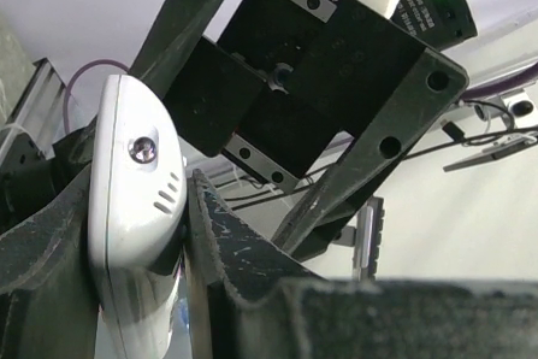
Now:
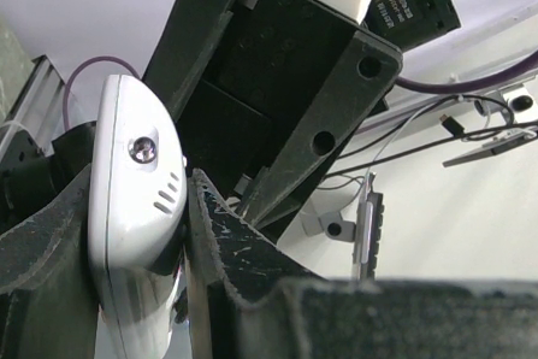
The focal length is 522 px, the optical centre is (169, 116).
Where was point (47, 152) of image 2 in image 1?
[48, 155]
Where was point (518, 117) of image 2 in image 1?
[518, 122]
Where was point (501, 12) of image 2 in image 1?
[501, 17]
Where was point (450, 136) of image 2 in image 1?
[451, 141]
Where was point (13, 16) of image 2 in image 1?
[15, 19]
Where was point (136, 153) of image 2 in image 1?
moved
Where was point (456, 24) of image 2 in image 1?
moved
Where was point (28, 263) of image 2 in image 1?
on the gripper
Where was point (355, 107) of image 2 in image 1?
moved
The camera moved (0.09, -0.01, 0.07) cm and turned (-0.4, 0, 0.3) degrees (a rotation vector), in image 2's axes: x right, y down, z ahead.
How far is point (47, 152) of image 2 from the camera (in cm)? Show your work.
Same point in image 1: (48, 155)
Lens distortion: small
Corrected for the turn = (48, 155) rotated by (0.4, 0, -0.3) degrees = (48, 152)
Parallax in x = 48 - 47 = 1 px, too small to triangulate
Depth: about 66.4 cm
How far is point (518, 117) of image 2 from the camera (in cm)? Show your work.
Same point in image 1: (518, 122)
Lens distortion: small
Corrected for the turn = (518, 122) rotated by (0.4, 0, -0.3) degrees = (518, 117)
Parallax in x = 518 - 518 = 0 px, too small to triangulate
Depth: about 74.2 cm
